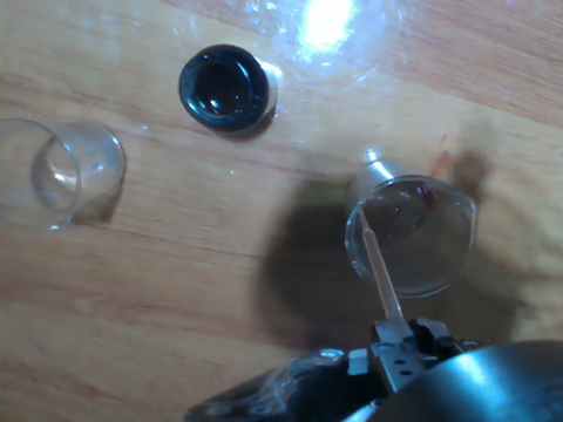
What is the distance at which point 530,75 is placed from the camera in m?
0.394

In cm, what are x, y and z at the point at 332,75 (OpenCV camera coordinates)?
(4.0, -10.5, 41.2)

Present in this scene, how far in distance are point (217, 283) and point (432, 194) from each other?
0.196 metres

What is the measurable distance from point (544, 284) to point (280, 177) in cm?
23.6

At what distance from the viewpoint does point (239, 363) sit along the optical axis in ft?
1.565

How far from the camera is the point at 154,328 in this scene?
0.479 metres

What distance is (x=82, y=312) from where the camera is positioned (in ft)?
1.585

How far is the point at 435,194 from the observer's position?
0.402 metres

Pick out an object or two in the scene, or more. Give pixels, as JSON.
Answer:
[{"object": "thin clear glass dropper tube", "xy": [380, 276]}, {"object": "clear glass beaker", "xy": [414, 232]}]

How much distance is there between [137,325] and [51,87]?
211 millimetres

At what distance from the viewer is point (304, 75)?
16.30 inches

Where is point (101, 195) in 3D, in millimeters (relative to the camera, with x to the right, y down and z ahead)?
(-149, -13, 453)

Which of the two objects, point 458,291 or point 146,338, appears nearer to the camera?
point 458,291

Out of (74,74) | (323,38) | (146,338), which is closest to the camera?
(323,38)

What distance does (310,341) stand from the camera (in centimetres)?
46.4

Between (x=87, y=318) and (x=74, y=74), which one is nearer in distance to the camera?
(x=74, y=74)

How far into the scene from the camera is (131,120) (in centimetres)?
43.8

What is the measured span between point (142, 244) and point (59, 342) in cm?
12.5
